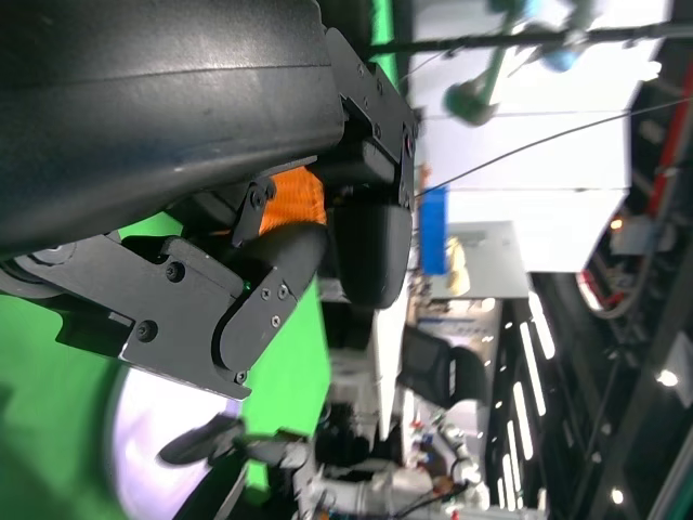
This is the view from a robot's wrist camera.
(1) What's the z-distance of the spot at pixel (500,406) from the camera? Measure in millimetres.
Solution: 4833 mm.
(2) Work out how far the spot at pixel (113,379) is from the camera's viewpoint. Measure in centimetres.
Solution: 30.4 cm.
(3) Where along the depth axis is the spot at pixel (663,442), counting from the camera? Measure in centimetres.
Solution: 306.5 cm.
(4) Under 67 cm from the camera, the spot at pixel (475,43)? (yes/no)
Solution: No.
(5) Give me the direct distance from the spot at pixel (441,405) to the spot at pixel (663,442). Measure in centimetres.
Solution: 239.6 cm.
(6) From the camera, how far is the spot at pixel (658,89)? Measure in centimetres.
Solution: 297.8 cm.
